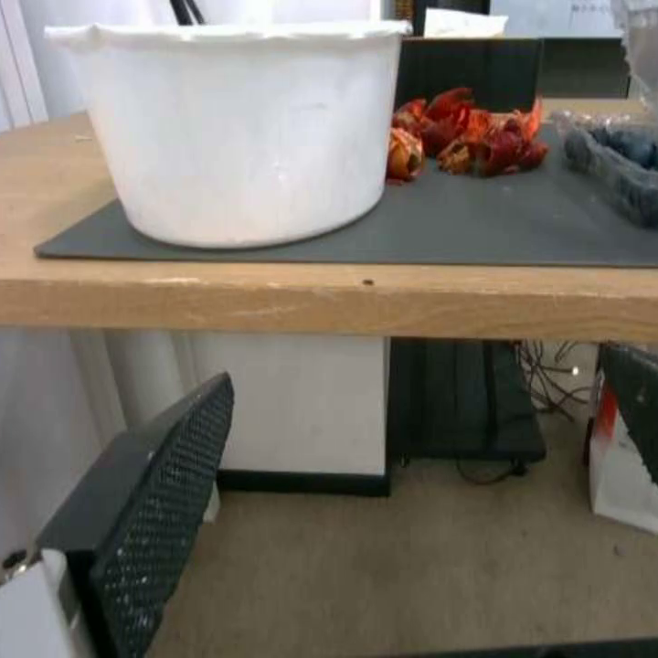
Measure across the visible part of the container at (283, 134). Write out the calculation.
Physical size ≈ 17.4 cm
Endpoints: (98, 137), (388, 133)
Apparent size = √((388 - 98)² + (137 - 133)²) = 290 px
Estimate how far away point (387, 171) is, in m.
0.377
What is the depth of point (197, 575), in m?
1.028
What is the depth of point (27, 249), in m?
0.280
